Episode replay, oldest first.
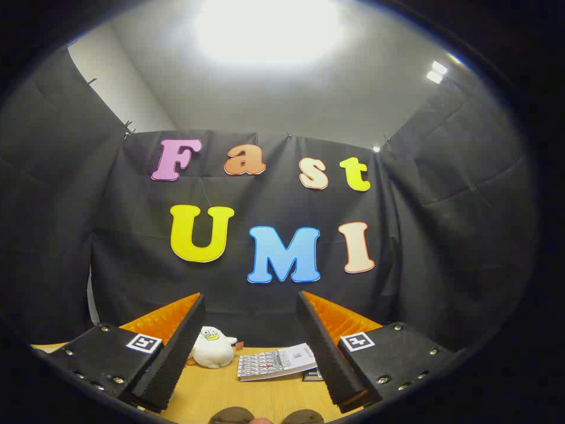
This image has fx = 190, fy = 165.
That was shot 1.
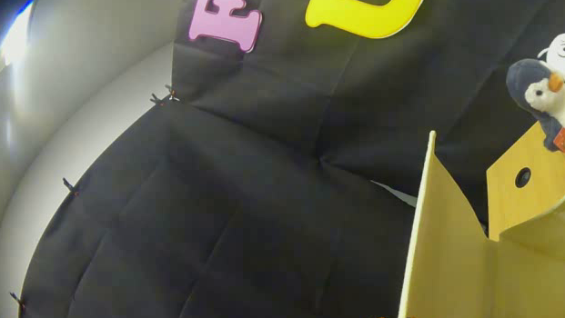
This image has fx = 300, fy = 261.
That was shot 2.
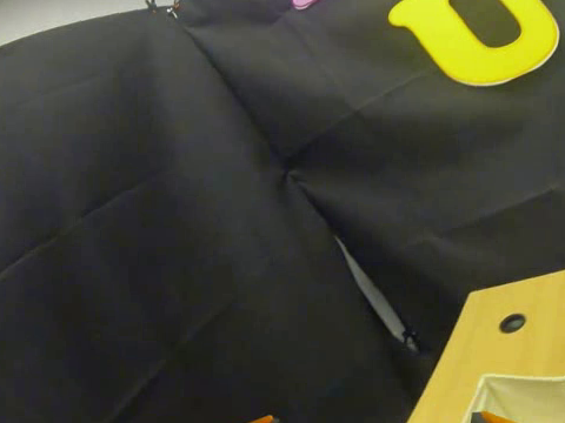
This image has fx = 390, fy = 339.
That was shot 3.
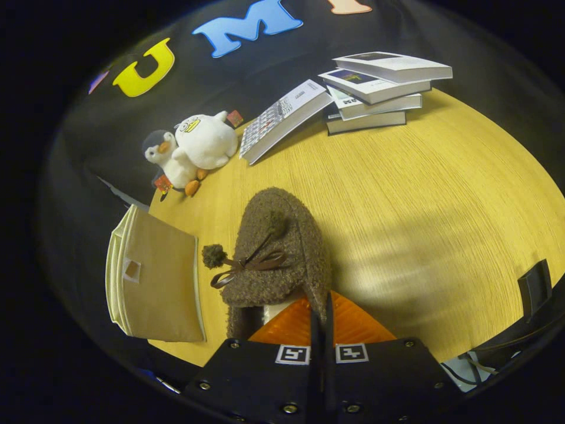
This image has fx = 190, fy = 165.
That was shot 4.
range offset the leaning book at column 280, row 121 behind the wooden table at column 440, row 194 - 15 centimeters
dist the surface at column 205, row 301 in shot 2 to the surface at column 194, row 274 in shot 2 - 9 centimeters
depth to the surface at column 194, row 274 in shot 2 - 71 centimeters
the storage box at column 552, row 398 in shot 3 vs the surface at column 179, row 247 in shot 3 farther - The surface at column 179, row 247 in shot 3
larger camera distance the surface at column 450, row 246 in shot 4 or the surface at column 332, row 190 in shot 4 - The surface at column 332, row 190 in shot 4
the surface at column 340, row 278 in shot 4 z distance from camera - 22 centimeters
